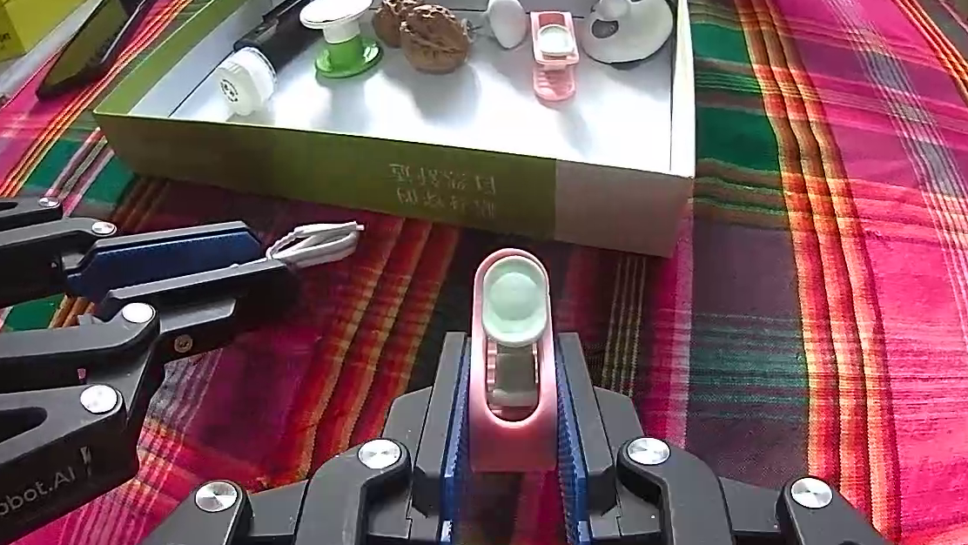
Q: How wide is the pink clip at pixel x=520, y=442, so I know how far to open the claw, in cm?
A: 1.7 cm
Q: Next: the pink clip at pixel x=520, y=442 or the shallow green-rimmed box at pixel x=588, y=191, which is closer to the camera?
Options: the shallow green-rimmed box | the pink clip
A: the pink clip
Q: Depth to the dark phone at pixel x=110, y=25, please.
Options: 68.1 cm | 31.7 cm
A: 31.7 cm
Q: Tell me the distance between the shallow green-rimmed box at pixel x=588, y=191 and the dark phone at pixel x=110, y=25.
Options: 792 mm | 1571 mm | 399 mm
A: 399 mm
